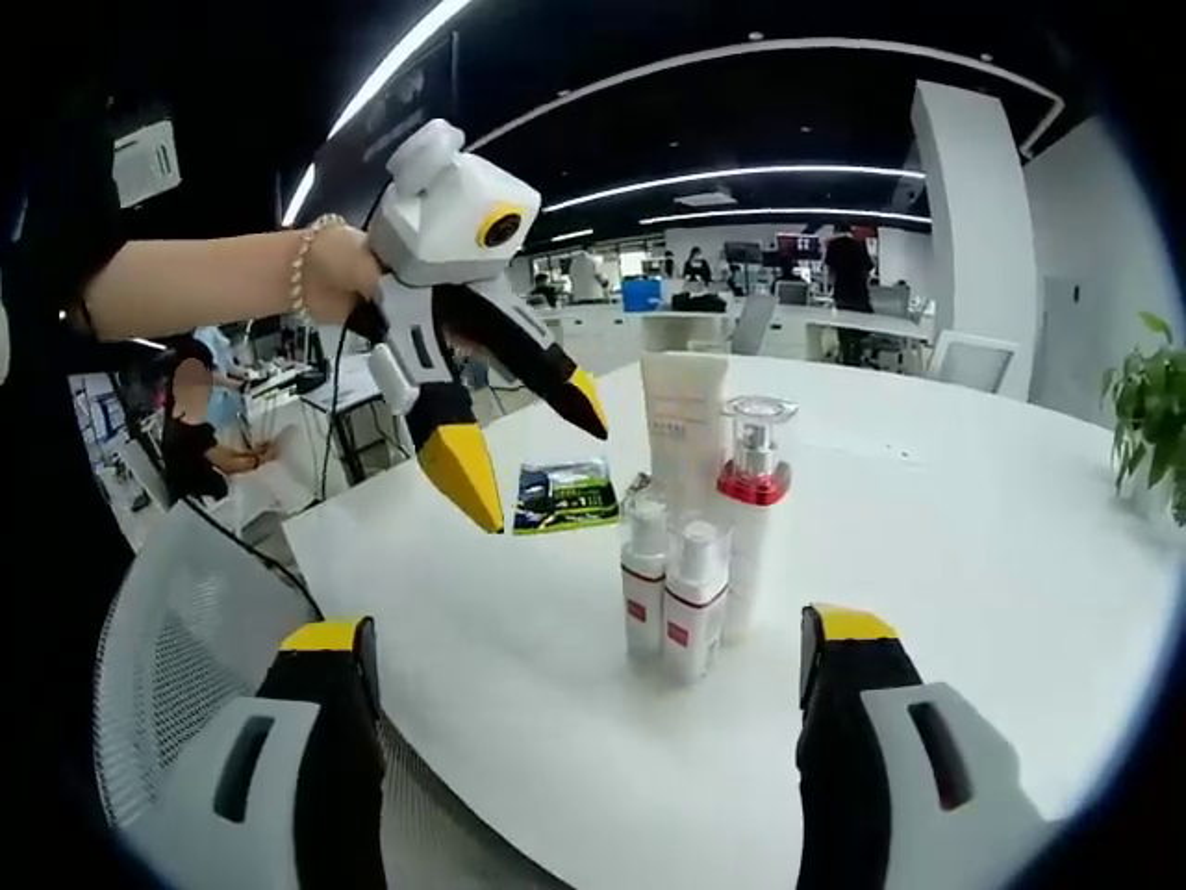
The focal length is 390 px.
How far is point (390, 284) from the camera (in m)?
0.17
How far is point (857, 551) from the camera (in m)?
0.30
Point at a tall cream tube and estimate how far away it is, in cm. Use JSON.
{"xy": [682, 418], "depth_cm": 23.3}
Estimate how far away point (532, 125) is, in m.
2.82
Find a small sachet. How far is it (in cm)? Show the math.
Location: (566, 492)
Opposite edges: (515, 500), (613, 492)
Size in pixels = sqrt((613 - 515)**2 + (500 - 492)**2) = 98 px
Actual size ~ 11.8 cm
Depth = focal length * actual size / size in pixels = 390 * 11.8 / 98 = 47.0 cm
